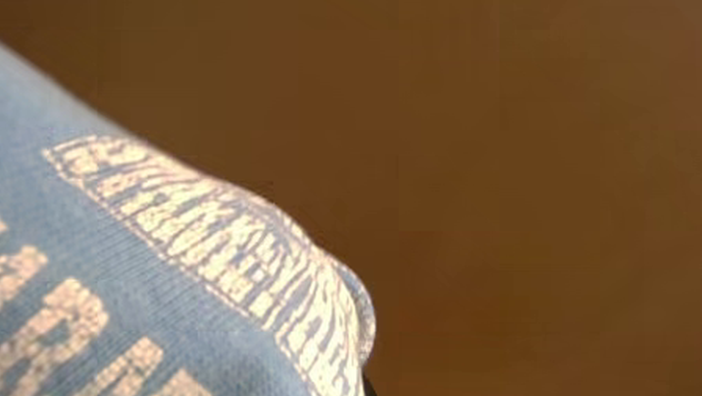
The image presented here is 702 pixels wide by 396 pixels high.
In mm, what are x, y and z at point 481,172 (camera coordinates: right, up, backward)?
(80, 16, -326)

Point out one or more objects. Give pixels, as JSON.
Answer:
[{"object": "lettering", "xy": [29, 355]}]

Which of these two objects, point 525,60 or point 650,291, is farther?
point 650,291

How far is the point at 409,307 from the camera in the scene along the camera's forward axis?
1.360ft

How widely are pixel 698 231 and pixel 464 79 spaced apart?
33.7 centimetres

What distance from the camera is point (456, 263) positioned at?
390mm

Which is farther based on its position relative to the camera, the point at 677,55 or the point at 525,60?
the point at 677,55

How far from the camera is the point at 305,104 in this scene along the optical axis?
248 millimetres

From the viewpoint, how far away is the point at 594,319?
1.805 feet

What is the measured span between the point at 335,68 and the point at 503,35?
0.285 ft

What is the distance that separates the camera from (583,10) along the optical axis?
26.8 cm

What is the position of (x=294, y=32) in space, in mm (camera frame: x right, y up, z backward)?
(-25, 72, -222)

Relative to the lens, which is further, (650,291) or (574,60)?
(650,291)

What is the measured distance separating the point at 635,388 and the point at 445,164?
0.679 m

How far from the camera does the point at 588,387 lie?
716mm

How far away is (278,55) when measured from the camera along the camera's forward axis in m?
0.226

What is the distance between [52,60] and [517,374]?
1.880 feet

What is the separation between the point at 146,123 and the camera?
22.5cm
